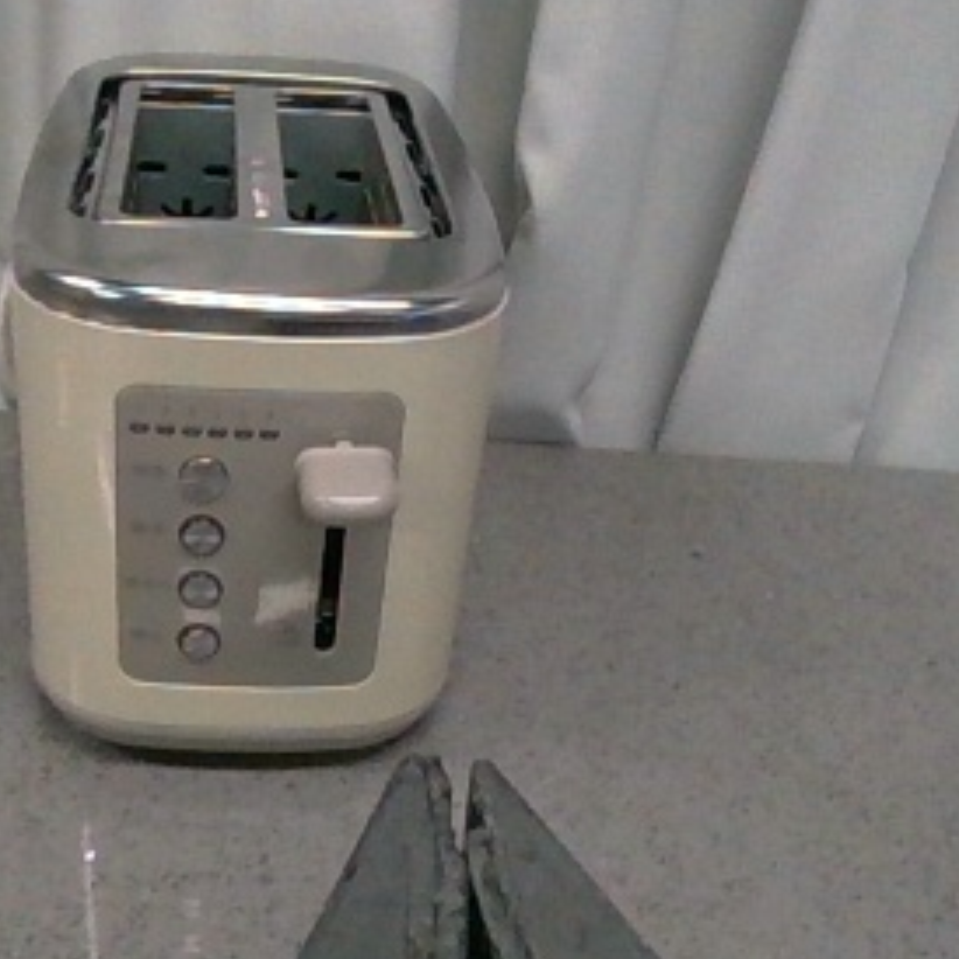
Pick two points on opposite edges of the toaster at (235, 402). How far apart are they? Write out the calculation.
Real size ≈ 14.1 cm
Endpoints: (19, 402), (488, 402)
Size in pixels = 488 - 19 = 469 px
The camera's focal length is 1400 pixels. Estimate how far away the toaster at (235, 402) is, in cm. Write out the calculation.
Distance from the camera = focal length * real size / size in pixels = 1400 * 14.1 / 469 = 42.1 cm
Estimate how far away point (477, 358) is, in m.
0.41
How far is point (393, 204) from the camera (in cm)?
45.6
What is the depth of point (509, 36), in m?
0.61
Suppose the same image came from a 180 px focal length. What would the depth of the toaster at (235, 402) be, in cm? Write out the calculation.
Distance from the camera = focal length * real size / size in pixels = 180 * 14.1 / 469 = 5.4 cm
